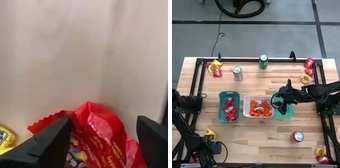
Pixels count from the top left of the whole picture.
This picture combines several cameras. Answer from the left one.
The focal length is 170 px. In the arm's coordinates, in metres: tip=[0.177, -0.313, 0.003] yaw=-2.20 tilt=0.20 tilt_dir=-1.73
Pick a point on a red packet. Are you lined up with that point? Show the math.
Red packet: at (101, 140)
Spot straight below the gripper: (105, 124)
Error right in the picture ≈ -0.005 m
Error up in the picture ≈ -0.007 m
Picture right, in the arm's axes = (cos(yaw), sin(yaw)) = (cos(-2.20), sin(-2.20)) = (-0.589, -0.808)
Picture up, in the arm's axes = (-sin(yaw), cos(yaw)) = (0.808, -0.589)
Move = error right × picture right + error up × picture up = -0.005 × (-0.589, -0.808) + (-0.007) × (0.808, -0.589) = (-0.003, 0.008) m
New position = tip + move = (0.177, -0.313) + (-0.003, 0.008) = (0.174, -0.305) m
Length of the move = √((-0.003)² + 0.008²) = 0.009 m
Lined up (within 0.02 m)? 0.009 < 0.02, so yes
